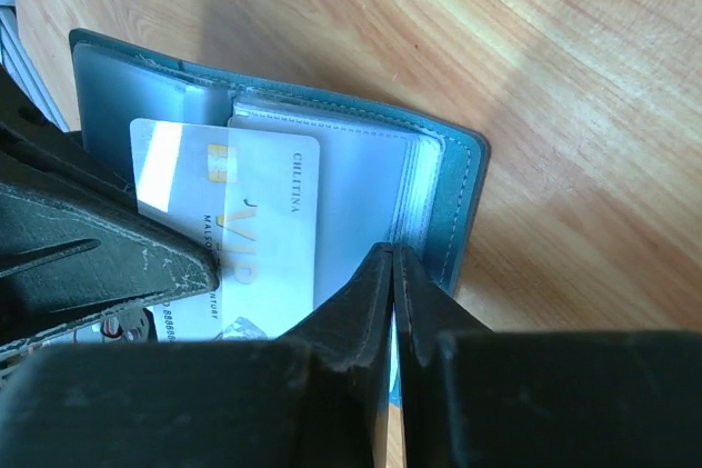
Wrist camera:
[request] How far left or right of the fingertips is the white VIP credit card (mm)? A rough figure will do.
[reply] left: 46 millimetres
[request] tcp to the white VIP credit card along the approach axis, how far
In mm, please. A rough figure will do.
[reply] 13 millimetres
